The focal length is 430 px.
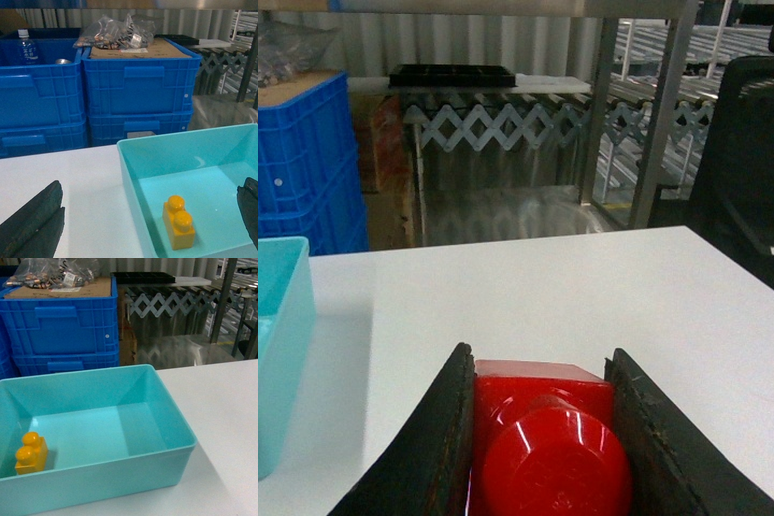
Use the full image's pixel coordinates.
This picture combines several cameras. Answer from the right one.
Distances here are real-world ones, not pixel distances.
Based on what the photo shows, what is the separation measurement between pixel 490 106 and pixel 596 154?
1.399 feet

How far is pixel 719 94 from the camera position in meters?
1.023

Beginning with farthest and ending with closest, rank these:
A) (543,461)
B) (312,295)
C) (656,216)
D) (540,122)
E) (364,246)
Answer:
(540,122)
(656,216)
(364,246)
(312,295)
(543,461)

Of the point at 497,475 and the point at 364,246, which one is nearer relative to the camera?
the point at 497,475

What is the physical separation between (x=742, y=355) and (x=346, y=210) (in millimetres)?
753

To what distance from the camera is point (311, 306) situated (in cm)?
48.5

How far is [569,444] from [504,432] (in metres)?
0.011

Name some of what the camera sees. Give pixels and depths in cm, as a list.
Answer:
- red block [545,436]: 7.2 cm

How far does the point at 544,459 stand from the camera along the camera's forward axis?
7.0 cm

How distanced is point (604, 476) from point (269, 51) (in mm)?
974

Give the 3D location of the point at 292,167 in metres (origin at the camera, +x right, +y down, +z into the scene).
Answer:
(-0.333, -0.134, 0.631)

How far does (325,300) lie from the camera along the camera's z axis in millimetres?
544

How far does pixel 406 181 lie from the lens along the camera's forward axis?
1.182 metres

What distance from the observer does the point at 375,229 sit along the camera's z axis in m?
1.129

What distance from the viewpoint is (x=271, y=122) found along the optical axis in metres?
0.584

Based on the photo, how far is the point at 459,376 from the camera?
0.272 ft

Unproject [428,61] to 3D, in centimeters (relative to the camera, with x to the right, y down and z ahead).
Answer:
(-41.1, -91.6, 201.5)

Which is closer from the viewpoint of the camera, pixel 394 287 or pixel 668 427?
pixel 668 427
